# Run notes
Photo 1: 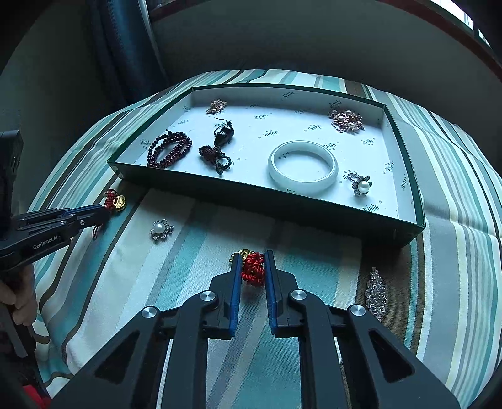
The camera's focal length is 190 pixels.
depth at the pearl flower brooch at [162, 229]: 15.6 centimeters
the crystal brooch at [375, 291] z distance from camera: 10.6 centimeters
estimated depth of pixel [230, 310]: 7.0 centimeters
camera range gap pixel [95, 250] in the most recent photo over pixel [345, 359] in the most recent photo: 10.8 centimeters
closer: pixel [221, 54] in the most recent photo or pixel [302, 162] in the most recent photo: pixel [302, 162] in the most recent photo
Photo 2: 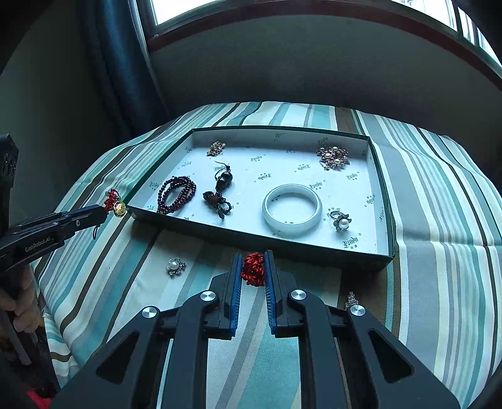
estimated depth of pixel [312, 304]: 6.7 centimeters
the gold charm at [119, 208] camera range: 17.4 centimeters
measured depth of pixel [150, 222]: 23.8 centimeters
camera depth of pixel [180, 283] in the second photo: 18.3 centimeters
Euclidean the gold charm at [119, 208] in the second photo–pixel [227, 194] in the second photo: 14.0 centimeters
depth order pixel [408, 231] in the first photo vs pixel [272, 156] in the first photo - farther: pixel [272, 156] in the first photo
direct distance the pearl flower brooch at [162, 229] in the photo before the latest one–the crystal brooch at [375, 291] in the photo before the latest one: 17.8 centimeters
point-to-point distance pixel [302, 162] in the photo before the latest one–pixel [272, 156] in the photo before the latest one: 3.3 centimeters
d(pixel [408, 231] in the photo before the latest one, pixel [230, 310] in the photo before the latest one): 13.0 centimeters
